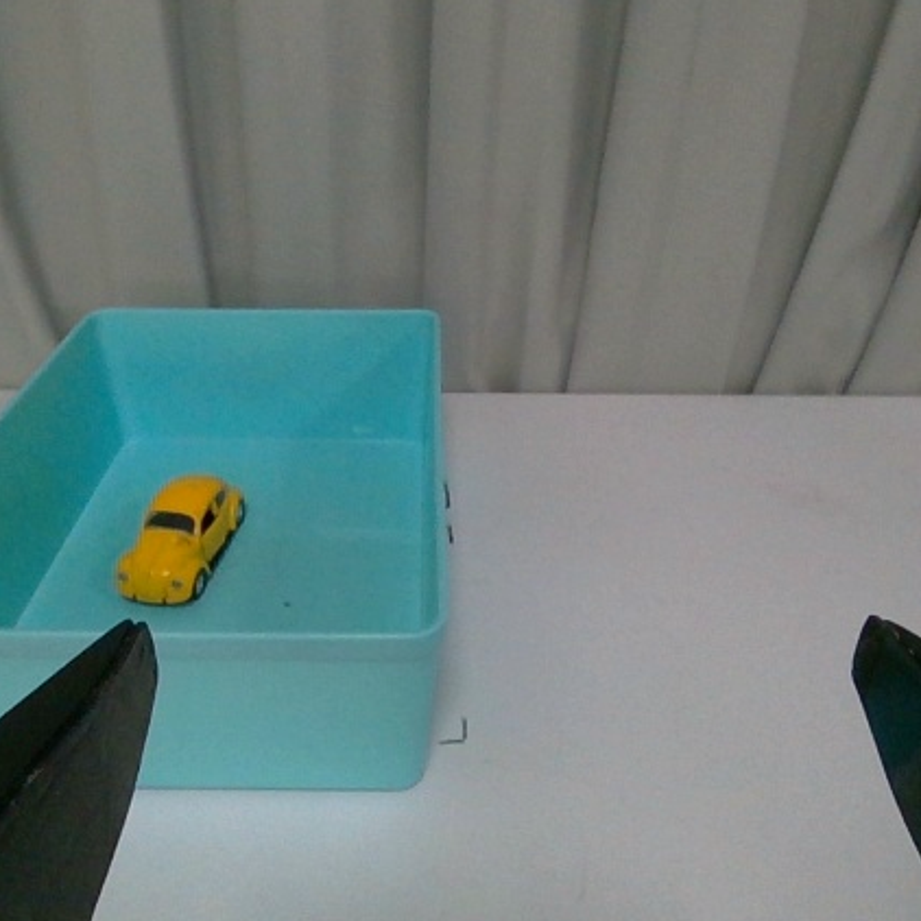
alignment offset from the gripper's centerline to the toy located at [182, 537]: left: 134 millimetres, down: 212 millimetres
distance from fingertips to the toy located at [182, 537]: 398 millimetres
